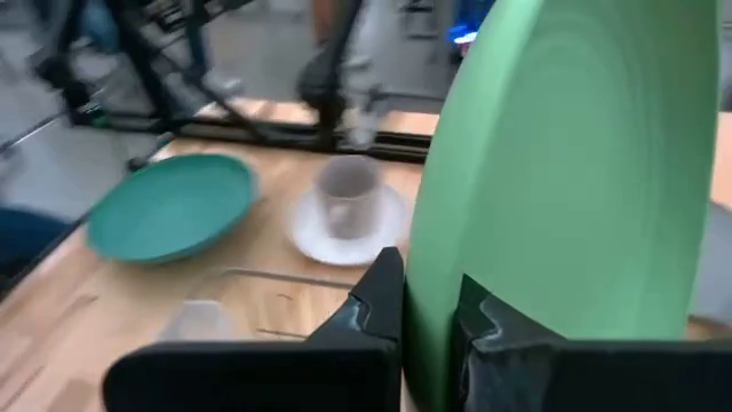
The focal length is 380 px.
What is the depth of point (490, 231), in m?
0.130
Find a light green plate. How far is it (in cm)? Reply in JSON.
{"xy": [561, 213], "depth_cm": 15.4}
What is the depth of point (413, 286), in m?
0.081
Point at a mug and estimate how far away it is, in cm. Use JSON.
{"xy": [349, 177], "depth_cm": 60.2}
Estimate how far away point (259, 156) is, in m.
0.774
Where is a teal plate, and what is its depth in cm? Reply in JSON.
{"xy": [172, 210], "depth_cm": 63.1}
